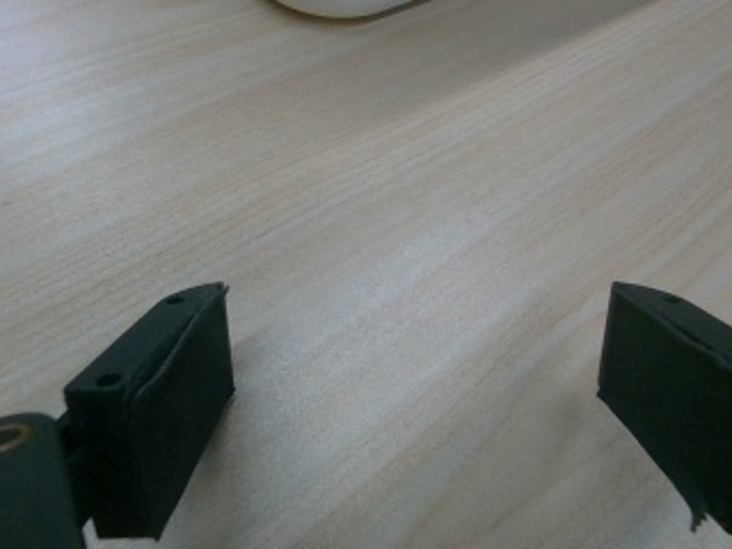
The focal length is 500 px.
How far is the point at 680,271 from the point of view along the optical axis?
0.13 meters

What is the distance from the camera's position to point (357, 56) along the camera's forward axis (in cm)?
16.5

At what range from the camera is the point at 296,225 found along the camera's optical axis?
127 mm

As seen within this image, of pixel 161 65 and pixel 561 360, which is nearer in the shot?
pixel 561 360

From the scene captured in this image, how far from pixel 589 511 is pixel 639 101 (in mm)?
136

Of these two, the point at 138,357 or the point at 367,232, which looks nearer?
the point at 138,357

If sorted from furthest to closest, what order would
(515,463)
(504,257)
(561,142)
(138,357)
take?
1. (561,142)
2. (504,257)
3. (515,463)
4. (138,357)

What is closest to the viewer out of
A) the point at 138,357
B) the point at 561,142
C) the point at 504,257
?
the point at 138,357

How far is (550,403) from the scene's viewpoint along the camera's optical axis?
0.354 ft

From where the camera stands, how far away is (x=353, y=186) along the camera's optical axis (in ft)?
0.44

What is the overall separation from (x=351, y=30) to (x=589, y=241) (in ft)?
0.35

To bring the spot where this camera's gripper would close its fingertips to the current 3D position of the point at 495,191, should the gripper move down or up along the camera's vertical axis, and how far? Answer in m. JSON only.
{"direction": "up", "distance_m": 0.031}

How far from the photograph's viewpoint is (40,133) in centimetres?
13.5

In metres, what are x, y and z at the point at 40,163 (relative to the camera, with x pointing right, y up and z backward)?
(-0.084, 0.029, -0.130)

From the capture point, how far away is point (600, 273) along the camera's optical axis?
127mm

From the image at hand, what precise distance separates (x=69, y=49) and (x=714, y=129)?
0.686 ft

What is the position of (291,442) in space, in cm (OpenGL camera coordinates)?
(-1.5, -3.4, -9.9)

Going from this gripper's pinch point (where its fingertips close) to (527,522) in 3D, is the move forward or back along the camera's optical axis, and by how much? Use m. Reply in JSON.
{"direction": "back", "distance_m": 0.018}

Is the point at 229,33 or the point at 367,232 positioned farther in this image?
the point at 229,33

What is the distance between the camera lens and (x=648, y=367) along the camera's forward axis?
0.08 metres

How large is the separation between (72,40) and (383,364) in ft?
0.47

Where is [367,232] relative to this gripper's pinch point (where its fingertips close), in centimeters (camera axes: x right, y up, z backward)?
(-1.2, 1.8, -1.4)

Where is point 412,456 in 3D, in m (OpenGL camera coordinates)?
(0.010, -0.037, -0.100)

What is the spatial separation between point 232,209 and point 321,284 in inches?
1.25

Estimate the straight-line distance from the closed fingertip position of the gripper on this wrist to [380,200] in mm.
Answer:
35

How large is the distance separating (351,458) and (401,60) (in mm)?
128

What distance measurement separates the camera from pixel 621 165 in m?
0.15
